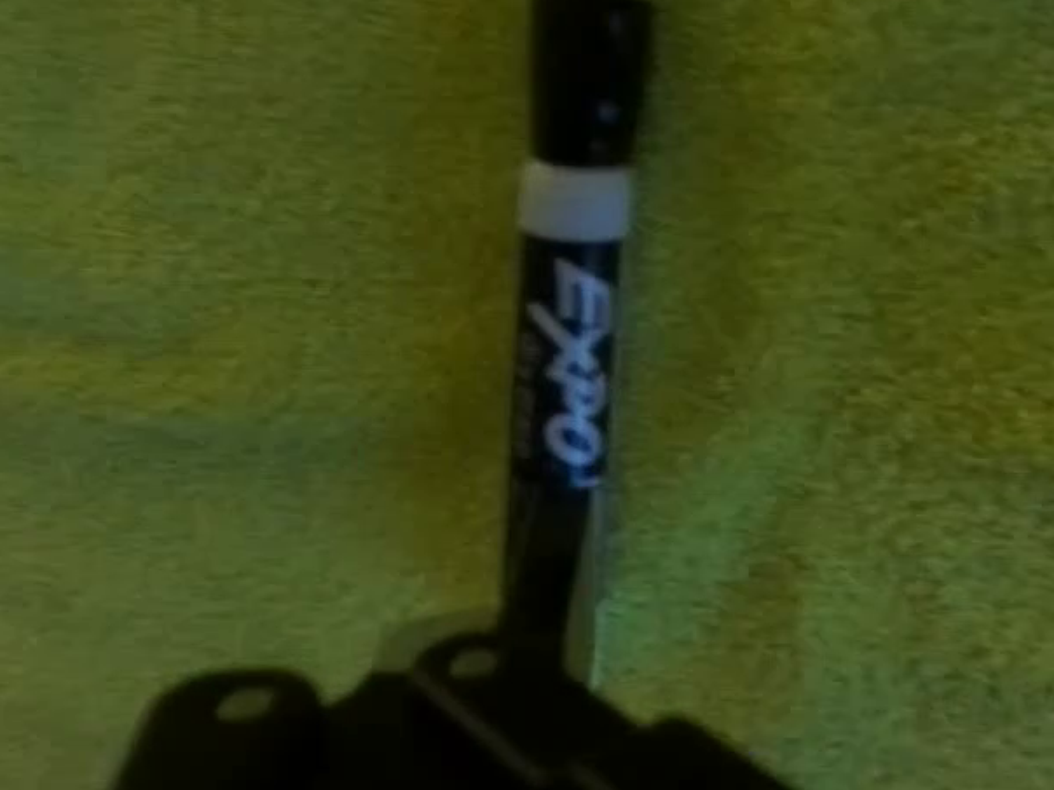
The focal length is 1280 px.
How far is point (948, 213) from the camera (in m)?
0.18
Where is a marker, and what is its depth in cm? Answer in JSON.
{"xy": [588, 21], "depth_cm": 18.0}
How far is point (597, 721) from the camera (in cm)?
10.5
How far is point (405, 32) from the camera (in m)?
0.21
